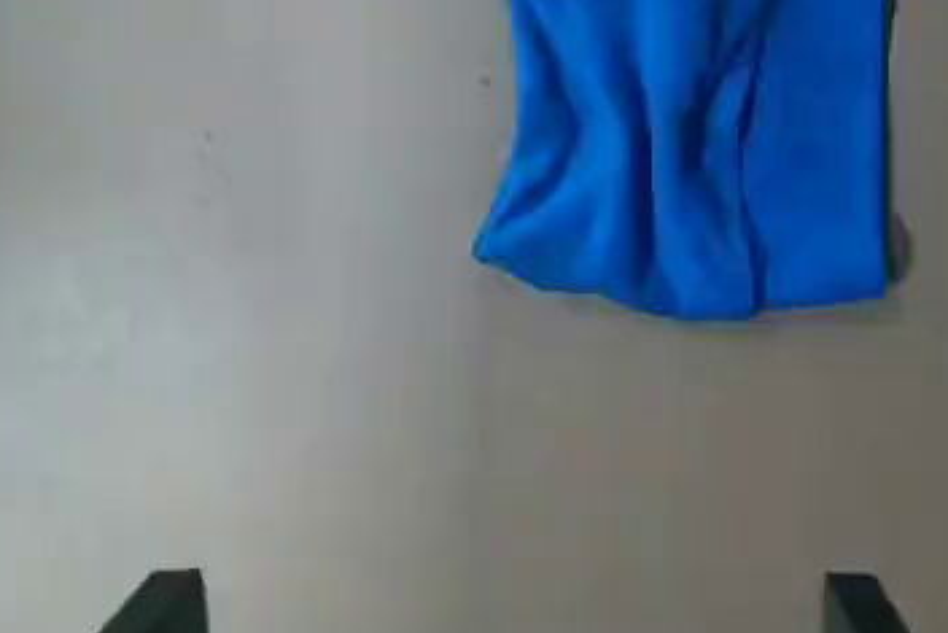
**Question:** find the forward offset of the dishcloth from the fingertips along the tool axis
1. 0.507 m 2. 0.062 m 3. 0.251 m 4. 0.125 m
**Answer:** 3

**Question:** Tell me the up/down offset of the dishcloth relative to the end effector's line of sight in the wrist image.
1. 0.064 m up 2. 0.064 m down
**Answer:** 1

**Question:** What's the horizontal offset of the dishcloth from the tool tip in this view?
1. 0.054 m right 2. 0.054 m left
**Answer:** 1

